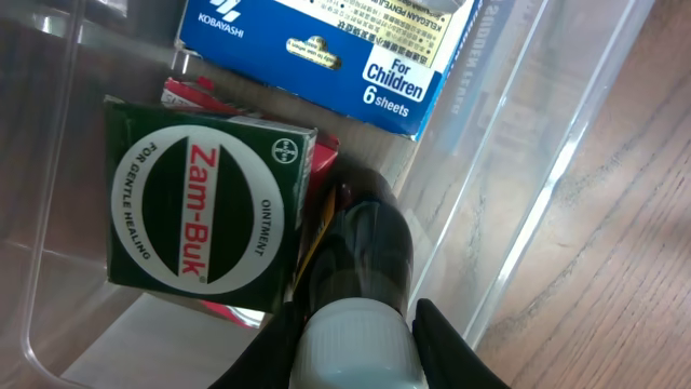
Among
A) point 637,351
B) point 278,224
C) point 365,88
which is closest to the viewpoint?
point 278,224

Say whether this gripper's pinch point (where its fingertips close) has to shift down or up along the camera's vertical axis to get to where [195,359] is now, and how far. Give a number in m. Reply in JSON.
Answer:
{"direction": "down", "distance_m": 0.061}

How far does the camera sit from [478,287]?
0.20m

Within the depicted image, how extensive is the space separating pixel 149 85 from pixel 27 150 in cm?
6.9

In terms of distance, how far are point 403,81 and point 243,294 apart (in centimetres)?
9.8

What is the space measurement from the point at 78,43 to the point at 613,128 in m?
0.27

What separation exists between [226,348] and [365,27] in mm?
182

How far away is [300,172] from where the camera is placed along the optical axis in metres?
0.11

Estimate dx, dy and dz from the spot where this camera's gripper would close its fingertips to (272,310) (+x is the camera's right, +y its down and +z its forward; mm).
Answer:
(-24, 5, 24)

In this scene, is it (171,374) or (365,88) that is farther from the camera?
(171,374)

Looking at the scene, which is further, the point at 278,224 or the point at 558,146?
the point at 558,146

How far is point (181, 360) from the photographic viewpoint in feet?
0.66

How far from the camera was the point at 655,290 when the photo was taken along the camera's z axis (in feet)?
0.69

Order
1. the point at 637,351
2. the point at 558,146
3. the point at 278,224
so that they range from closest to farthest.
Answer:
the point at 278,224, the point at 558,146, the point at 637,351

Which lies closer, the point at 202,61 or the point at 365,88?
the point at 365,88

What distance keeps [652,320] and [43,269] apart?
351mm

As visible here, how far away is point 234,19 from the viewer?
0.13 m

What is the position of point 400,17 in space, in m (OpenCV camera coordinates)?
(0.020, -0.067, 0.131)

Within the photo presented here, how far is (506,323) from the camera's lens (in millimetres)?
207

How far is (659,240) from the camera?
7.89 inches

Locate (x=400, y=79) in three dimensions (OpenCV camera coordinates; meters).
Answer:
(0.021, -0.045, 0.137)

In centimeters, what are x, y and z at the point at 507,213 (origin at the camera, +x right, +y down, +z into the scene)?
(8.7, 1.0, 19.0)

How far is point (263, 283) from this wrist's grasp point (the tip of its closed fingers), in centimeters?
3.4

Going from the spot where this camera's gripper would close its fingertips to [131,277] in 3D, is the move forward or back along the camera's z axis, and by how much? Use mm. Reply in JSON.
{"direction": "forward", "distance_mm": 21}

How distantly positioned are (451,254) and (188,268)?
13.6 centimetres

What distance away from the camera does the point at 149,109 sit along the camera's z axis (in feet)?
0.34

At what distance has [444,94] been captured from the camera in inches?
6.72
